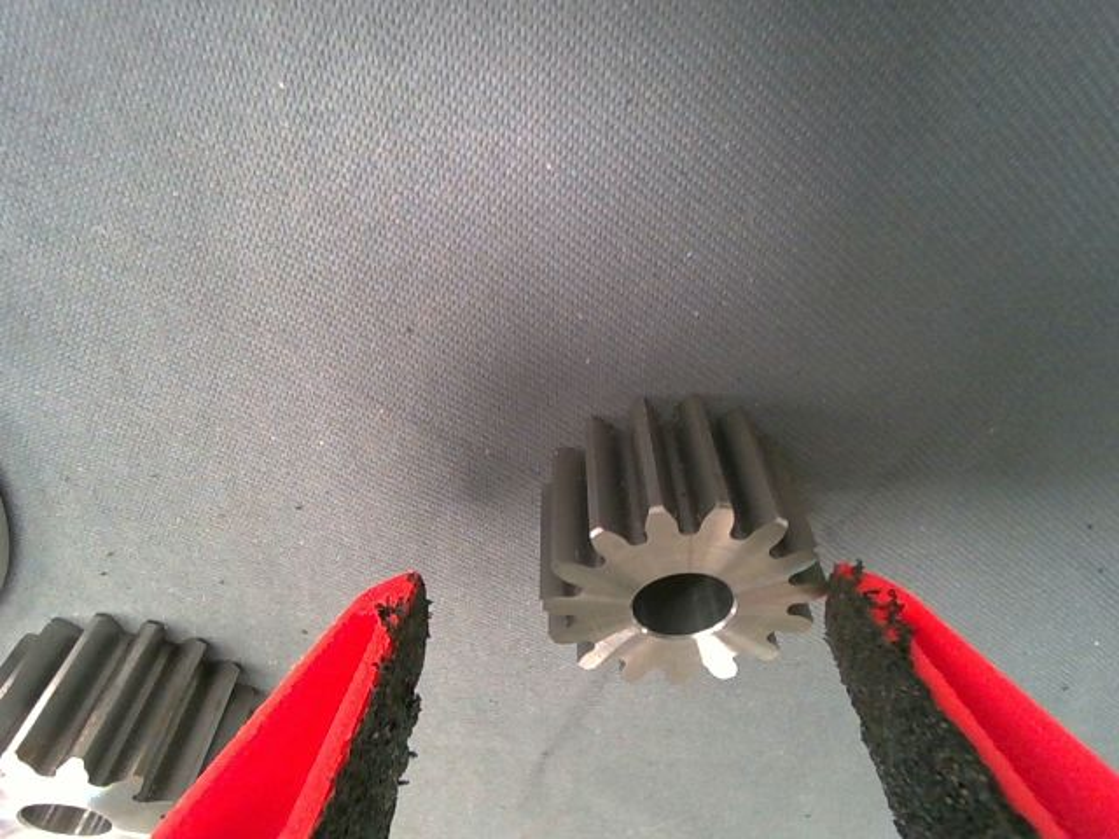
object width the flared-tooth steel gear at column 677, row 551: 3.8 centimeters
the flared-tooth steel gear at column 677, row 551 camera depth: 9.1 centimeters
